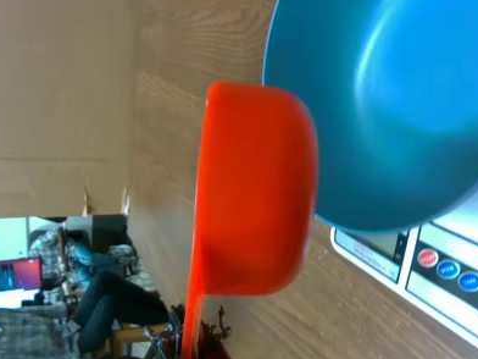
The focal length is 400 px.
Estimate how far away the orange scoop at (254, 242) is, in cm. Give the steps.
Actual size ≈ 2.6 cm
Endpoints: (194, 237), (306, 247)
Size in the image = √((306 - 194)² + (247 - 237)²) = 112 px
Depth = focal length · actual size / size in the image = 400 · 2.6 / 112 = 9.3 cm
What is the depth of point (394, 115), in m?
0.246
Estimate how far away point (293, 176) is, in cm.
8.9
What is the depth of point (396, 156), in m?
0.241
